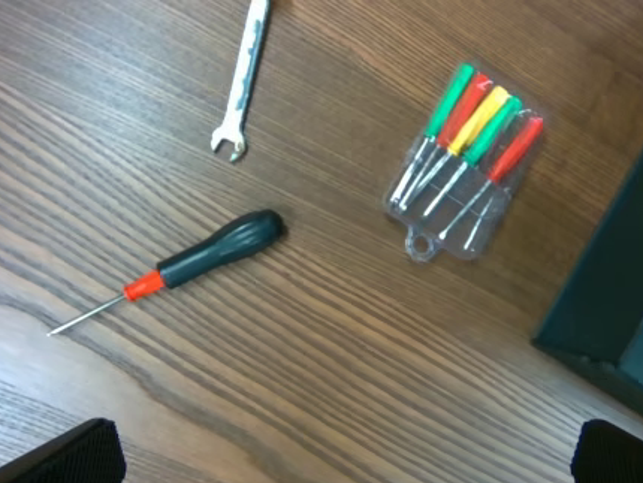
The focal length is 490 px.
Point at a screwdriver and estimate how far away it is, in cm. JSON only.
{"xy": [247, 237], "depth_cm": 28.0}
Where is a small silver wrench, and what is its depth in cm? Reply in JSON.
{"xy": [229, 133], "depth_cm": 29.0}
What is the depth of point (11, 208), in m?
0.28
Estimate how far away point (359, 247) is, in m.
0.31
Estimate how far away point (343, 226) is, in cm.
30.8
